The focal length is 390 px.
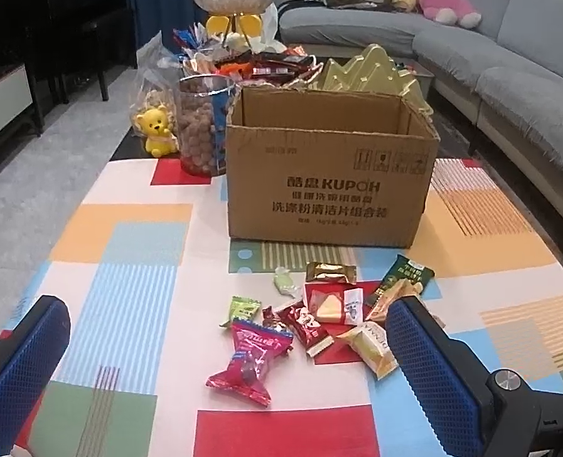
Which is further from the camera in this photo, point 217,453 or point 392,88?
point 392,88

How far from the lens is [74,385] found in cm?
30.4

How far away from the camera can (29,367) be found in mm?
77

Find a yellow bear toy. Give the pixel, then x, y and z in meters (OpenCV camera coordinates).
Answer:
[156, 130], at (-0.211, -0.167, 0.616)

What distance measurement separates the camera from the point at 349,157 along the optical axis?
397mm

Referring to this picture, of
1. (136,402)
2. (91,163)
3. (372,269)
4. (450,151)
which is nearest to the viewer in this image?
(136,402)

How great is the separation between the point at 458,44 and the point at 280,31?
0.971m

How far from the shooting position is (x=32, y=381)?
0.077 m

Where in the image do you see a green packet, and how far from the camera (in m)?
(400, 281), 0.390 m

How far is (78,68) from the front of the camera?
74.20 inches

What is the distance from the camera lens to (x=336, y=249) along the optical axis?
1.557 feet

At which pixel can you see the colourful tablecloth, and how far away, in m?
(130, 264), 0.438 m

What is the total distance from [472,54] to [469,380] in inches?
67.79

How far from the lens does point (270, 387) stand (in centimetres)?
32.8

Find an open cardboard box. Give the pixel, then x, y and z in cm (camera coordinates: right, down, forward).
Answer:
(330,169), at (5.3, -6.2, 40.6)

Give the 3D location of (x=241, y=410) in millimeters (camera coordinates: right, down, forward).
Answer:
(-30, 159, 307)

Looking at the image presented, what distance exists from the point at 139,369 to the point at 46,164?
144.4cm

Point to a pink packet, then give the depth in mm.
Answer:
[252, 355], 319 mm

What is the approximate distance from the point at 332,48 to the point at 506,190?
1207mm

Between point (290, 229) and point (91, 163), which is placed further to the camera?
point (91, 163)

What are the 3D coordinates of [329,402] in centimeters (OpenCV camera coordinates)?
(4.6, 15.4, 31.8)

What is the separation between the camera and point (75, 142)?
1576 millimetres
